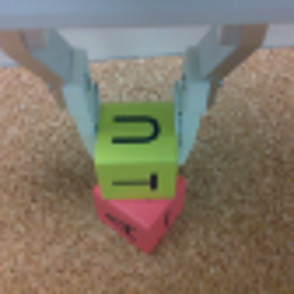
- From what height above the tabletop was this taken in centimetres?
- 19.3 cm
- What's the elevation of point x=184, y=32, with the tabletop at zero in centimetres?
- 1.8 cm
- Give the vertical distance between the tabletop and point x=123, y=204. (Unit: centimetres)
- 3.5 cm
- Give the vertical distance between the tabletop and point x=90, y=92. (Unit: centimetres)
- 8.1 cm
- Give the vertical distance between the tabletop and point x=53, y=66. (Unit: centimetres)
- 10.5 cm
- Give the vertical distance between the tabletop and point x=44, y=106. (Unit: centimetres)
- 0.0 cm
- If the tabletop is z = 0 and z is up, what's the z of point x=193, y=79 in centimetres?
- 9.5 cm
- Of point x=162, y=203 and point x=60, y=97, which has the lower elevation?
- point x=162, y=203
